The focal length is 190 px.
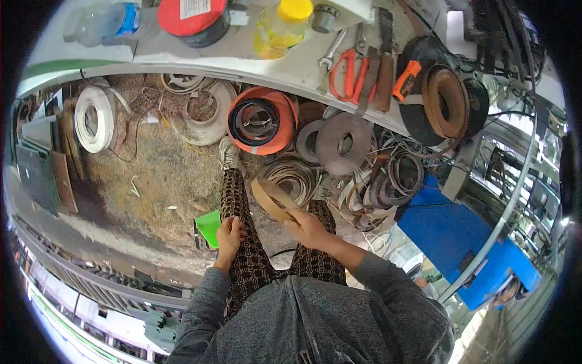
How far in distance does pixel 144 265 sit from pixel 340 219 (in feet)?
5.110

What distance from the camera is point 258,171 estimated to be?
93.8 centimetres

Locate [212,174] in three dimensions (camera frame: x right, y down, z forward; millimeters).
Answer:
(-393, -25, 893)

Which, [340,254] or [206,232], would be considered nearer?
[340,254]

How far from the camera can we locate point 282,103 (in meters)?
0.708

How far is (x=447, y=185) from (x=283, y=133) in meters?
0.719

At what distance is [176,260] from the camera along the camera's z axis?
1.102 metres

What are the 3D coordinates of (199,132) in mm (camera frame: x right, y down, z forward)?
(-396, -207, 739)

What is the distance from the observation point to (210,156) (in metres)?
0.859

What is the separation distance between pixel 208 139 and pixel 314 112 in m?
0.489

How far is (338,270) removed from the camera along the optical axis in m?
0.482

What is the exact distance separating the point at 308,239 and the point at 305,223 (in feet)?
0.118

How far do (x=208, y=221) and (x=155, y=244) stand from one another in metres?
0.518

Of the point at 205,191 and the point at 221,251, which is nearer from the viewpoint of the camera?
the point at 221,251

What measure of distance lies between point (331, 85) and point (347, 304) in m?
0.351

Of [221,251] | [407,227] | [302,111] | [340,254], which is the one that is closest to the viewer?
[340,254]

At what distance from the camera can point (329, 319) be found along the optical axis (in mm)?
164

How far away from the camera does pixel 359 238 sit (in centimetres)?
134.6

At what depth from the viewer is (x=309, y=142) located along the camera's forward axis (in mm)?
830

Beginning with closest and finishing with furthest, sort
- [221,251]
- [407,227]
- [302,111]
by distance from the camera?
[221,251] < [302,111] < [407,227]

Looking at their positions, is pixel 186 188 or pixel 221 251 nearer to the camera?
pixel 221 251

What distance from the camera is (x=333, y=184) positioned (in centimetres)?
110.3

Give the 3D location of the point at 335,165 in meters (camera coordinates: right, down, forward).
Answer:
(0.223, -0.067, 0.906)
